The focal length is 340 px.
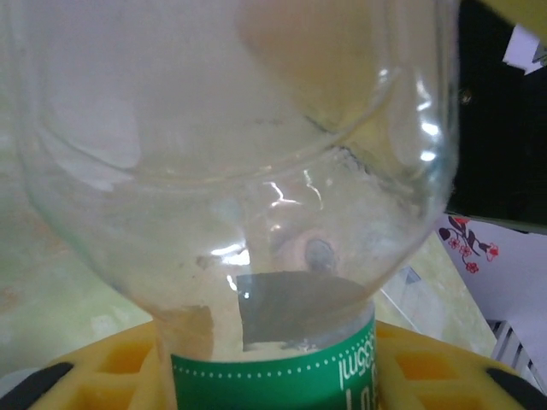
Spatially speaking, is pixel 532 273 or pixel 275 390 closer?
pixel 275 390

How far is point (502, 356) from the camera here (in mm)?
517

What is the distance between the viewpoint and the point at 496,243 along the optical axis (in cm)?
56.8

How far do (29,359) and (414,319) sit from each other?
1.307ft

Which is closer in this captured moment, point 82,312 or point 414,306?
point 82,312

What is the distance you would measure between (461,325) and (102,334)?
0.479 metres

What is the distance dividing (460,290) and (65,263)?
0.541 m

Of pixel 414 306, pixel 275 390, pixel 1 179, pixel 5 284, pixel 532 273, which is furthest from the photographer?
pixel 532 273

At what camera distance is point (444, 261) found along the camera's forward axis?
1.769ft

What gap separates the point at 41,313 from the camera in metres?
0.207

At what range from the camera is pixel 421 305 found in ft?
1.457

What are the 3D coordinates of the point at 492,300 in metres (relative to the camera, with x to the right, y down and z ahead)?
(0.388, 0.169, 0.589)

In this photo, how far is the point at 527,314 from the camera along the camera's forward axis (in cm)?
55.8

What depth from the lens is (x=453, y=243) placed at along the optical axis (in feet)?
2.019

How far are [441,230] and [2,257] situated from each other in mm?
639

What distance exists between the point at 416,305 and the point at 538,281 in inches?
10.28

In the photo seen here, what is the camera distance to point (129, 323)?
0.234 meters

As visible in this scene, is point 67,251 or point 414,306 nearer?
point 67,251

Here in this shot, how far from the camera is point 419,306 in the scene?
0.439 metres

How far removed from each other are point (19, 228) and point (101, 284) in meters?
0.064

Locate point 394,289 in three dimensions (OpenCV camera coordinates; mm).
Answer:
(153, 108, 424)

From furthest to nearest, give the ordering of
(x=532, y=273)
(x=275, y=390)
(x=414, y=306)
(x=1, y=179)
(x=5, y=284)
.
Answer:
(x=532, y=273)
(x=414, y=306)
(x=1, y=179)
(x=5, y=284)
(x=275, y=390)

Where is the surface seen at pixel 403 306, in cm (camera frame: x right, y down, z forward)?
(16.4, 12.8, 42.1)
